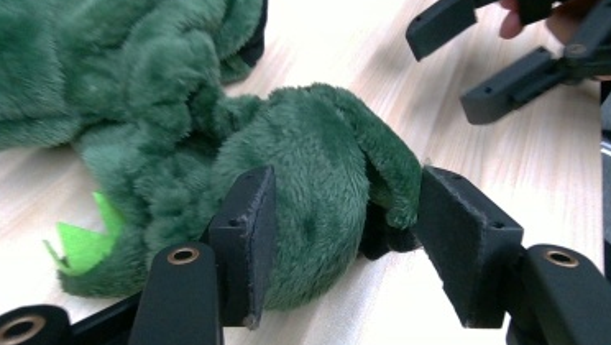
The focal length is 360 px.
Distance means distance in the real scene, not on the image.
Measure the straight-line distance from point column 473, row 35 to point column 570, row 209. Best guess: 15.1 cm.
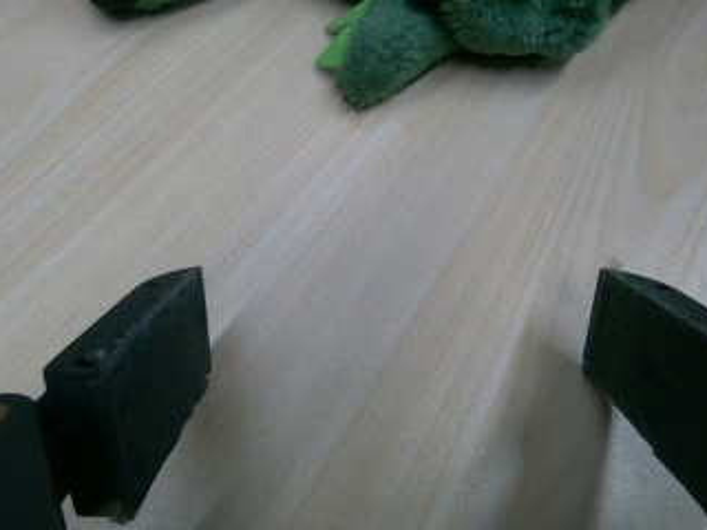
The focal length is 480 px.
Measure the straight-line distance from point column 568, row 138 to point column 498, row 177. Best guess: 2.6 cm.
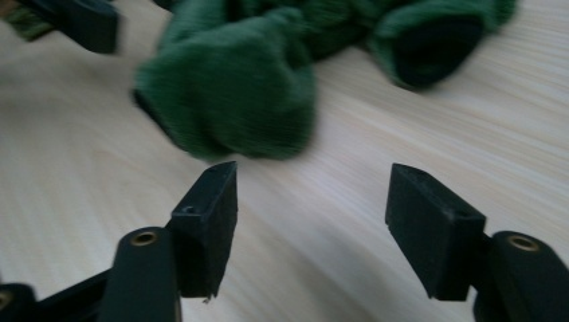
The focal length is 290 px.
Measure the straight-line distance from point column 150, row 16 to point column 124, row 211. Best guess: 20.2 cm.
